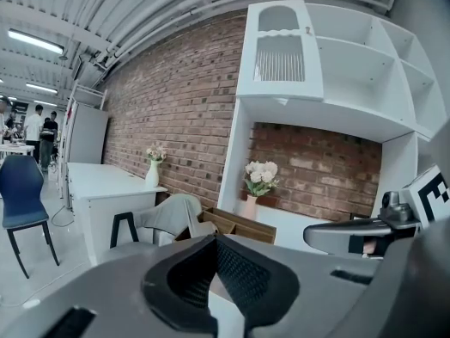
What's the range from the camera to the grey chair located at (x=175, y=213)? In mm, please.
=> 788mm.
